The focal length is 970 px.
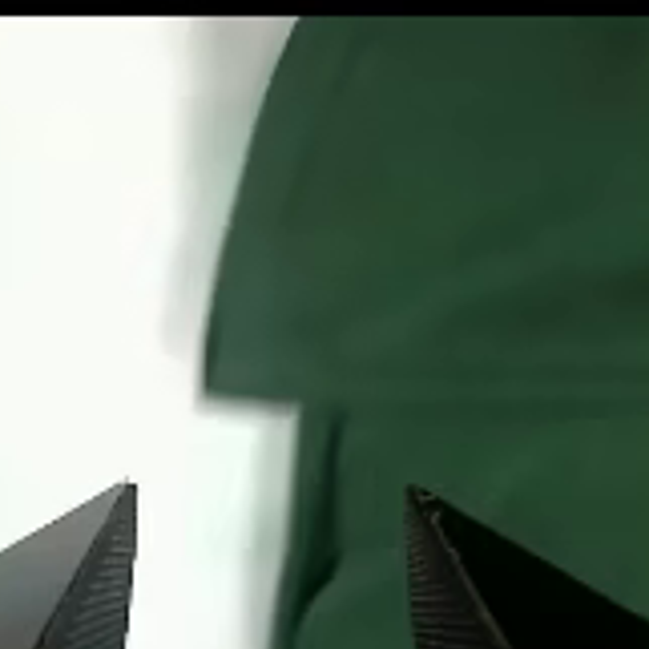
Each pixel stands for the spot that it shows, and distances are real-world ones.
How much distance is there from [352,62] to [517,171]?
4.9cm

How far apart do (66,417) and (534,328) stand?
116 mm

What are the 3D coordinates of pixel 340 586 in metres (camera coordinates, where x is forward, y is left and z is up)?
(0.263, -0.004, -0.072)

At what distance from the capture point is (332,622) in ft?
0.876

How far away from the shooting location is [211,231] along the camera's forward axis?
0.212 m

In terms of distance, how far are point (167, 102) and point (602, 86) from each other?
0.327ft

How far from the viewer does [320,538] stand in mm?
254

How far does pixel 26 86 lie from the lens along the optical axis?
188mm

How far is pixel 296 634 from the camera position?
0.265 meters

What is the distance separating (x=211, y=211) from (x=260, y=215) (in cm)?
1.1

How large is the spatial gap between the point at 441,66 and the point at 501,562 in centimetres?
14.1

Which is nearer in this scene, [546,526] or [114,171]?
[114,171]

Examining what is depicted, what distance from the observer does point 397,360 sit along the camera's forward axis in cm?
23.9

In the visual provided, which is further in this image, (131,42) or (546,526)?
(546,526)

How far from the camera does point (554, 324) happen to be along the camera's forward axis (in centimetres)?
24.7

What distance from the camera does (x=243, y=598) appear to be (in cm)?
25.4

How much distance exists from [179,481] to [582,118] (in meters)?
0.128

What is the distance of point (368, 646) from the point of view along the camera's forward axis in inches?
10.81

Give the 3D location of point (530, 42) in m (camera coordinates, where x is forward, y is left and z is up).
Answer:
(0.216, -0.045, 0.061)

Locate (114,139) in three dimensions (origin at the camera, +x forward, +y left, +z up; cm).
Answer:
(19.7, 4.3, 3.8)
